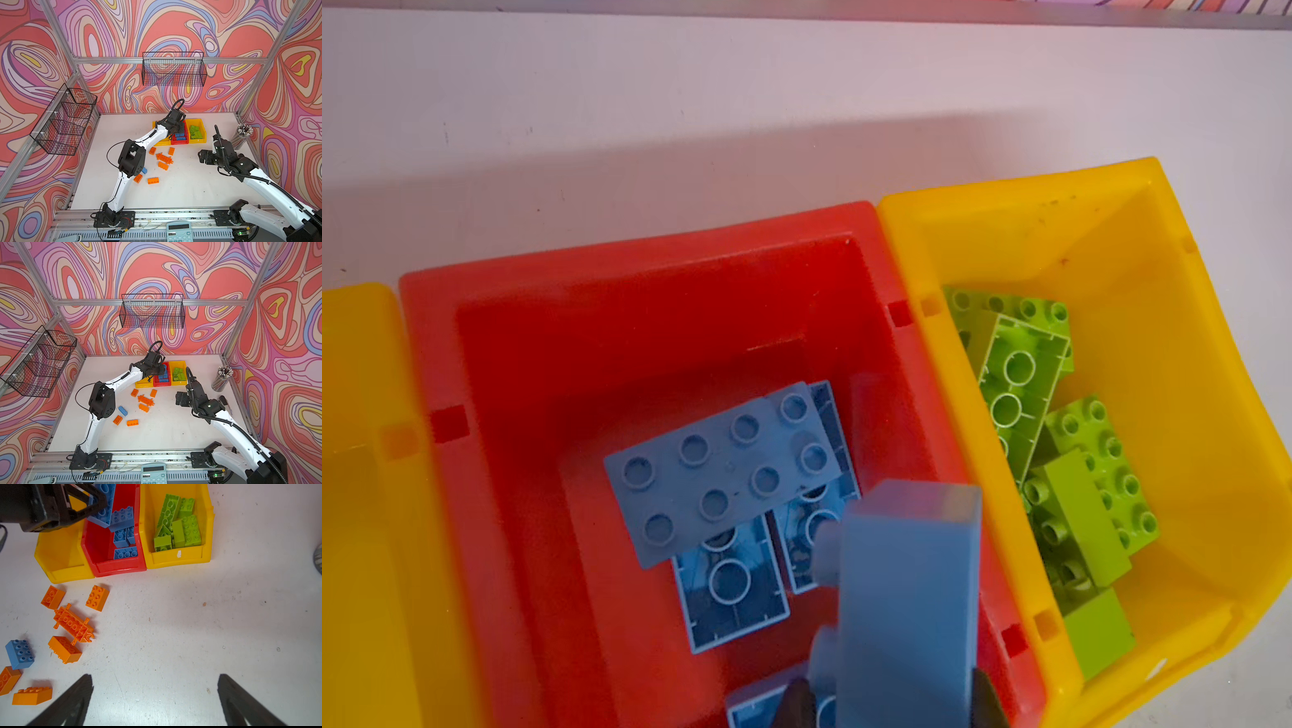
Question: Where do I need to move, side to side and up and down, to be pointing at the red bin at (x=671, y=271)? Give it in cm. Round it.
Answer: left: 5, up: 5

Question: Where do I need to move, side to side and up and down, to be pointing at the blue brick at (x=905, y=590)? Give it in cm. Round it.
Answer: right: 1, up: 3

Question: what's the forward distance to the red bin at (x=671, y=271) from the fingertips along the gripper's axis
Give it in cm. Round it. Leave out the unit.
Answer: 8

